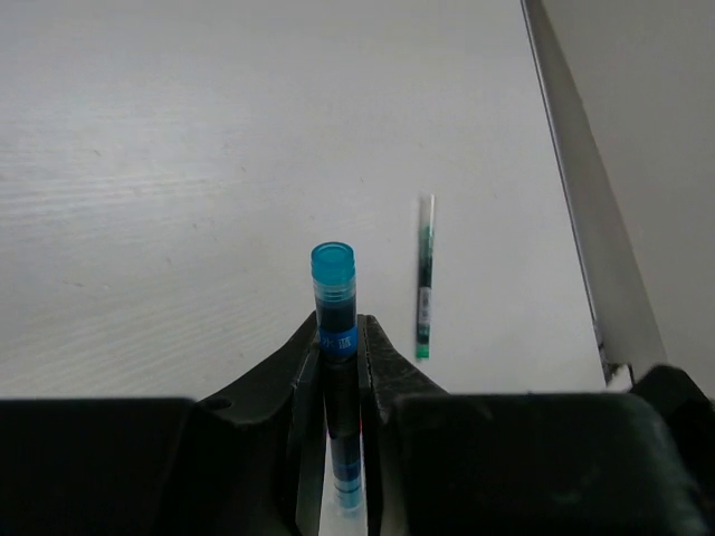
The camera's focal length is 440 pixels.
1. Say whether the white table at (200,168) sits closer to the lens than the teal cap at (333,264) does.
no
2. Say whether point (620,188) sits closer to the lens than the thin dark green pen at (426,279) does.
no
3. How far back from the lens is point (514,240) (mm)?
488
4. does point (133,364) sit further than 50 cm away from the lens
no
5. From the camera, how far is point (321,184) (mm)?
314
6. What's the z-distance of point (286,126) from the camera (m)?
0.299
